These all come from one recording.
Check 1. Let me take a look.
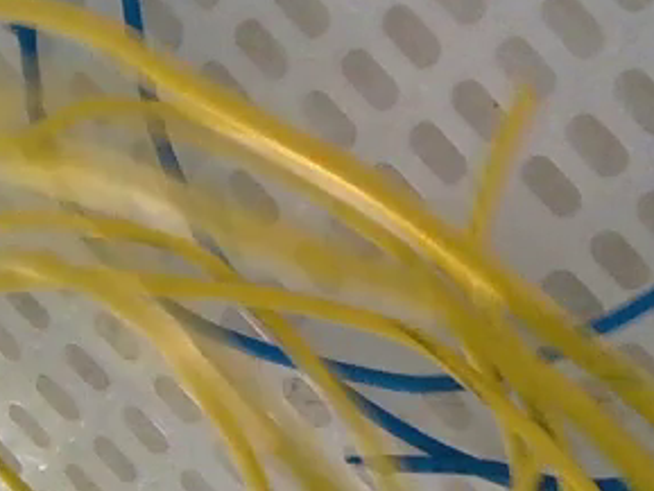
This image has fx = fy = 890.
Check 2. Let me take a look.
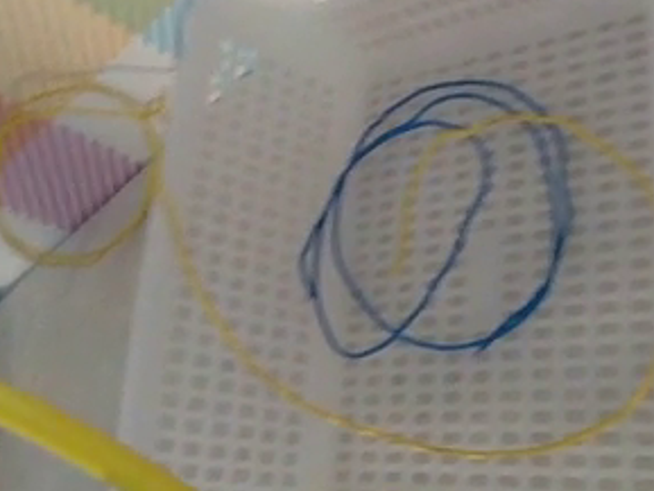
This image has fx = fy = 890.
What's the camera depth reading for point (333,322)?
Approx. 19 in.
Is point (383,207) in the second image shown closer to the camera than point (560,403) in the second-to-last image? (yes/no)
No.
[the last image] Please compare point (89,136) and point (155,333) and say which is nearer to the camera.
Point (155,333).
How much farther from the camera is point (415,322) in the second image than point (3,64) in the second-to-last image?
11 in.
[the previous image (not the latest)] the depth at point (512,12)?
Approx. 5 in.
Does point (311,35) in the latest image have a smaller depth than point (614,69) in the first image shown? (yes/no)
No.
